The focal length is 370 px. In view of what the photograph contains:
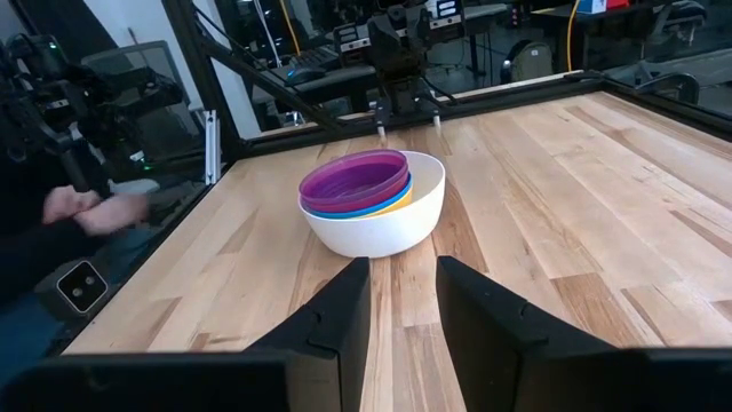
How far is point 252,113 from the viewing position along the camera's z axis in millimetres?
833

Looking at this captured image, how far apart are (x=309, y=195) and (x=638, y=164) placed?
38.2 centimetres

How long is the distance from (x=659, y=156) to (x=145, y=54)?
2554 mm

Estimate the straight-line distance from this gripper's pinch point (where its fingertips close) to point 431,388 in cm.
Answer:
16.8

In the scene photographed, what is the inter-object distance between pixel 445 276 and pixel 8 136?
2.637 ft

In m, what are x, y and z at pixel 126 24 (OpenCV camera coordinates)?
(-1.852, -1.390, 2.786)

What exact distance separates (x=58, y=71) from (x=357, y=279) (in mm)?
796

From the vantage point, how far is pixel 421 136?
0.663 m

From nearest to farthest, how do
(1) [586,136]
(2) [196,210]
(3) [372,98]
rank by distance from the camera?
(1) [586,136] < (2) [196,210] < (3) [372,98]

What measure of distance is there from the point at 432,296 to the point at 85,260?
1.203ft

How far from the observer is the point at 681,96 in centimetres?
54.7

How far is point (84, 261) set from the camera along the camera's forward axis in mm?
387

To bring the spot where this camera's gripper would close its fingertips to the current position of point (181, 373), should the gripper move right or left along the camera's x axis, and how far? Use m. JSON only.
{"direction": "left", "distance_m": 0.028}

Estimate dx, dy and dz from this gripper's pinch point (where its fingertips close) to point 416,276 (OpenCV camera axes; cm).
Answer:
(3.2, 4.4, 23.0)

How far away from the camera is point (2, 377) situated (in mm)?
324

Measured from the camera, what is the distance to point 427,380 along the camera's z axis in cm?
24.6

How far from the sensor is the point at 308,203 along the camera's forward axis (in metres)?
0.365

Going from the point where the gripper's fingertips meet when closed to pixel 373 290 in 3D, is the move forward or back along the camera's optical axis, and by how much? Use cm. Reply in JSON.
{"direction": "forward", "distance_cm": 22.6}

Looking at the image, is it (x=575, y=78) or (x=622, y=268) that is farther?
(x=575, y=78)

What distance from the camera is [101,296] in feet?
1.303

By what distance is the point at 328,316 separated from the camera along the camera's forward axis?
6.9 centimetres

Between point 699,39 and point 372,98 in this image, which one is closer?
point 372,98

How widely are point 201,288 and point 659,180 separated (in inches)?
19.69

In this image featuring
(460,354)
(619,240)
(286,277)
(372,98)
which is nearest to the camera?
(460,354)

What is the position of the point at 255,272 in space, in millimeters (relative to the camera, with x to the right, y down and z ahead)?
(-123, 70, 398)

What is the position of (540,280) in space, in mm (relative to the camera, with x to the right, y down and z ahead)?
(140, 60, 303)

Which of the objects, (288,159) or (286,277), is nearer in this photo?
(286,277)
